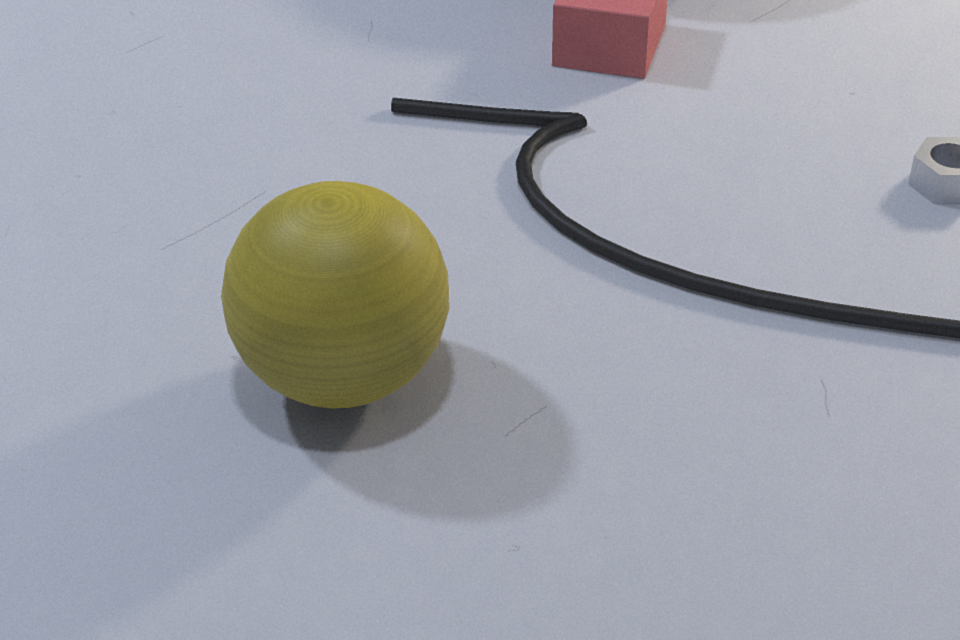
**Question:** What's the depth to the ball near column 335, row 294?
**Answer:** 47.3 centimeters

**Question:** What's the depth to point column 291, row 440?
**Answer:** 51.1 centimeters

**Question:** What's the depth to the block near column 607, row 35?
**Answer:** 66.6 centimeters

